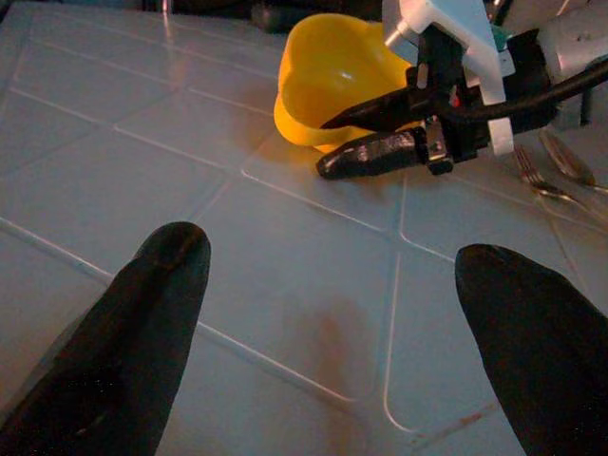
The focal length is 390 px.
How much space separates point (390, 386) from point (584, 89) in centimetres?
12.7

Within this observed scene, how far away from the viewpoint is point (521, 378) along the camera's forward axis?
7.3cm

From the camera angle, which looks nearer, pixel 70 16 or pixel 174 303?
pixel 174 303

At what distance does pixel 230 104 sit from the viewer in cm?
32.4

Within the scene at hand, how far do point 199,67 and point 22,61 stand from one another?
151mm

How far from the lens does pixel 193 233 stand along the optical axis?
3.55 inches

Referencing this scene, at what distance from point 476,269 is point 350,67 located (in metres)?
0.229

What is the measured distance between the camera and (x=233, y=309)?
0.496 feet

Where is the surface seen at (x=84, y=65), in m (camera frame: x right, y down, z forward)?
(-0.203, -0.148, 0.351)

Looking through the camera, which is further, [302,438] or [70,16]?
[70,16]

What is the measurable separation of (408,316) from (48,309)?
0.138 metres

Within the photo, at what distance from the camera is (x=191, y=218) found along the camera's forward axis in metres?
0.194

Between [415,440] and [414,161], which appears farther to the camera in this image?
[414,161]

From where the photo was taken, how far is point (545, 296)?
7.2 centimetres

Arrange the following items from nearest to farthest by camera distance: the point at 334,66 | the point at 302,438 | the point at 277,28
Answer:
the point at 302,438
the point at 334,66
the point at 277,28

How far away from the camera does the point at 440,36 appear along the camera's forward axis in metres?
0.161

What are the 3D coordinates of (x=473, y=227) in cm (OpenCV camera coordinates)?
(9.9, 0.1, 22.8)

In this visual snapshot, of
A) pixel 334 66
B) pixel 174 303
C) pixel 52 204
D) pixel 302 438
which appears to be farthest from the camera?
pixel 334 66

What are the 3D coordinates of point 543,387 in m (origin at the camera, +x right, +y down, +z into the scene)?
(0.042, 0.028, 0.067)

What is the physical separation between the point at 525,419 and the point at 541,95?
0.394 ft

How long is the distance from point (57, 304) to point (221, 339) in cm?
6.2

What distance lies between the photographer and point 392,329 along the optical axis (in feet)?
0.512

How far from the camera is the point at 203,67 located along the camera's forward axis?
0.395m
